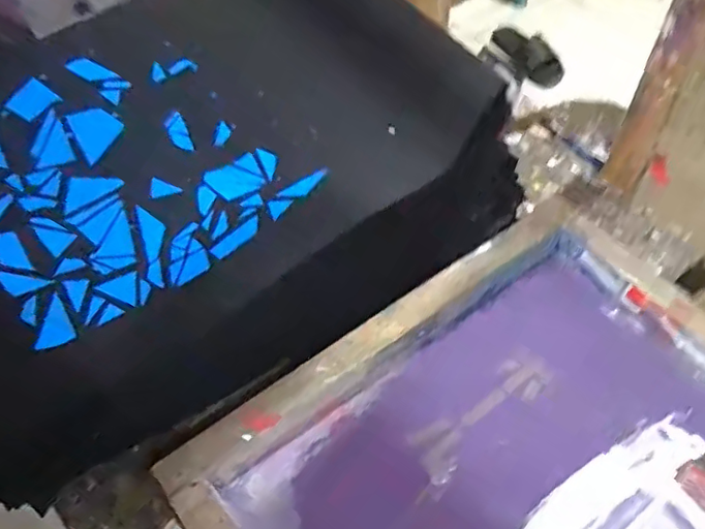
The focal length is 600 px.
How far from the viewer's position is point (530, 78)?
1.691 m

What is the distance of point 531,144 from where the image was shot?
715 mm

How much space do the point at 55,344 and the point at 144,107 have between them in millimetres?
235

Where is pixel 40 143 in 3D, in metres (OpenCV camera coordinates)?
(-0.263, -0.100, 0.552)

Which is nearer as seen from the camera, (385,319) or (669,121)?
(385,319)

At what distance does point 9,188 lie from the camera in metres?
0.525

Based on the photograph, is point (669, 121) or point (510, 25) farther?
point (510, 25)

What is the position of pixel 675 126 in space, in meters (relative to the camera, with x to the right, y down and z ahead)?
(0.358, -0.150, 0.659)

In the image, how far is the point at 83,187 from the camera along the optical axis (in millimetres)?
526

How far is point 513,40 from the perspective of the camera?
5.838ft

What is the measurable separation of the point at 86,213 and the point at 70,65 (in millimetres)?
171

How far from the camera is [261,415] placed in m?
0.489

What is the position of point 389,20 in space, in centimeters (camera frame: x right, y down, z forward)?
(3.3, -20.4, 53.4)

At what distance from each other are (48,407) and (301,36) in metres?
0.382

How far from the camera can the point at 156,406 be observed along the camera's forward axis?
50.5 cm

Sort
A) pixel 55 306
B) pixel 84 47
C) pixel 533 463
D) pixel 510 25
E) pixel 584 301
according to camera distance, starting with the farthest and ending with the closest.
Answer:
pixel 510 25
pixel 84 47
pixel 584 301
pixel 533 463
pixel 55 306

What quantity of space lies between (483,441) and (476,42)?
1.462 m

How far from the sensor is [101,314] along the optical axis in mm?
457

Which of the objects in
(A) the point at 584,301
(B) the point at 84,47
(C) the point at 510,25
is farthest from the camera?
(C) the point at 510,25

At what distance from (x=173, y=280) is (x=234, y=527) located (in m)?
0.191

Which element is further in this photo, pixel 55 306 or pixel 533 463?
pixel 533 463

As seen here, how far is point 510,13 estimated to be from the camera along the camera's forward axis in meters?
1.847

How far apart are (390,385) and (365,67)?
281mm
